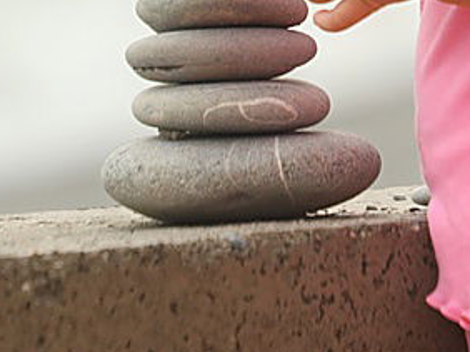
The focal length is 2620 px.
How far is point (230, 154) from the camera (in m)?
1.215
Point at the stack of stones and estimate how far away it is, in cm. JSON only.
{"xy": [229, 42], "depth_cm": 125.3}
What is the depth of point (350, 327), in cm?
116.5
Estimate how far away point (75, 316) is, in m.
1.119
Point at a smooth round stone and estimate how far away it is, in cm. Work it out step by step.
Location: (240, 174)
Edge pixels: (104, 184), (380, 167)
Span in pixels = √((380 - 104)² + (184 - 167)²) = 277 px
True span ≈ 12.8 cm
Distance from the camera = focal length · true span / span in pixels = 2620 · 12.8 / 277 = 121.1 cm
